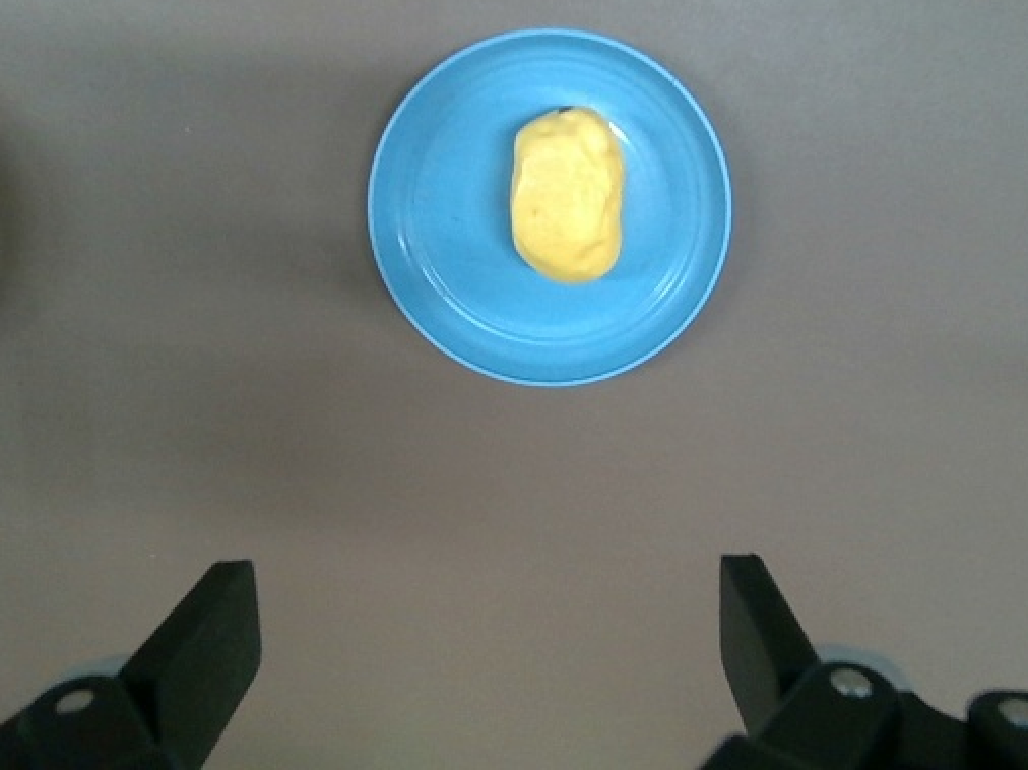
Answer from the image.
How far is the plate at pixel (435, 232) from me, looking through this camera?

44.6 cm

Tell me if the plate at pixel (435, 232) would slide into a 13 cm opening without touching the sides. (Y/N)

N

